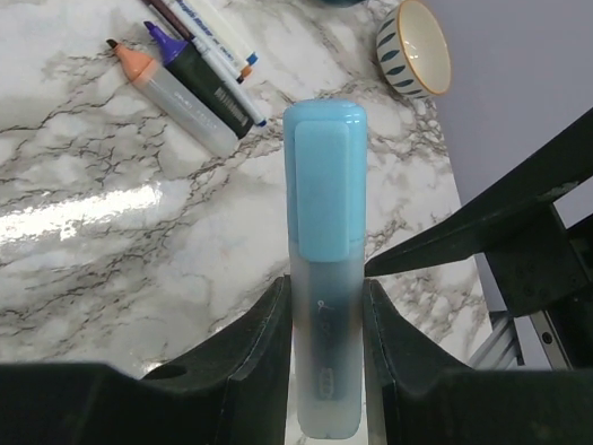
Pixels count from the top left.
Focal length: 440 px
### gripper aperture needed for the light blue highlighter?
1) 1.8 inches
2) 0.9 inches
2) 0.9 inches

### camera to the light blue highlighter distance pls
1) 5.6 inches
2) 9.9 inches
1) 5.6 inches

